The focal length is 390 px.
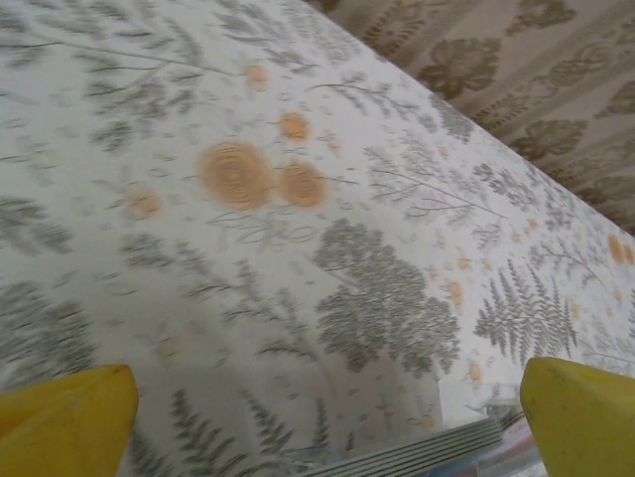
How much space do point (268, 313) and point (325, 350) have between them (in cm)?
4.0

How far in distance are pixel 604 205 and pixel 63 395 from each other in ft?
1.965

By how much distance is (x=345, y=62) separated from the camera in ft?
0.932

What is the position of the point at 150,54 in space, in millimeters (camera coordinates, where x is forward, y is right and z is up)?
(199, -89, 96)

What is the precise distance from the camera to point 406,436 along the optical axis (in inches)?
8.94

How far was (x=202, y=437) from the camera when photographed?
167 mm

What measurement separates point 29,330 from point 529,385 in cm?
16.7

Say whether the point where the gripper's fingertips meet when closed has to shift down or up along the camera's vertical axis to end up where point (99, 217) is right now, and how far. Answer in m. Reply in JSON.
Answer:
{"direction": "up", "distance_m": 0.044}

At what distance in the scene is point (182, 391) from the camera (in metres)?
0.167

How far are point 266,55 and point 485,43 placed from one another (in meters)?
0.184

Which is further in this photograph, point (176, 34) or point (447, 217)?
point (447, 217)

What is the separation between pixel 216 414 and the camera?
0.172 metres

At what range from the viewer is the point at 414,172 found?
29.5cm

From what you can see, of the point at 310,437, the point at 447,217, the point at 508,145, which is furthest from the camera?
the point at 508,145

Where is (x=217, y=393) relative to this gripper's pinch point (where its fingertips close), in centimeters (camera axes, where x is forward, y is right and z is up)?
(8.1, -4.9, -3.5)

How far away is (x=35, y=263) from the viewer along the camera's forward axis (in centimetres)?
14.9

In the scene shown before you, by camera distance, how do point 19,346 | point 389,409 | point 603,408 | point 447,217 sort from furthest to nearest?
point 447,217 > point 389,409 > point 19,346 > point 603,408

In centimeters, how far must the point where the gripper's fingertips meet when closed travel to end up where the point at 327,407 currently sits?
12.3

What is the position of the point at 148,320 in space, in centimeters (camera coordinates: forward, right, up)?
(16.7, -7.5, -3.5)

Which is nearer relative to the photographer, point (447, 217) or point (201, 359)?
point (201, 359)

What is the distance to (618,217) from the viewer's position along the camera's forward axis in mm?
517

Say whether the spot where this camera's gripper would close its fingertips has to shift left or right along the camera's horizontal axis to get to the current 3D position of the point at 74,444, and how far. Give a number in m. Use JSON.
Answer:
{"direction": "left", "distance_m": 0.049}

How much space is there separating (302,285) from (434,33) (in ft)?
0.763

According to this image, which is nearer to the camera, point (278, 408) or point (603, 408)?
point (603, 408)

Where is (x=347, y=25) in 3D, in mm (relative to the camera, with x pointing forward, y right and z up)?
(308, 22, 171)

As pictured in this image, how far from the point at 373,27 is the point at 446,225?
16.8 cm

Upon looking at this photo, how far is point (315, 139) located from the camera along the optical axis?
247mm
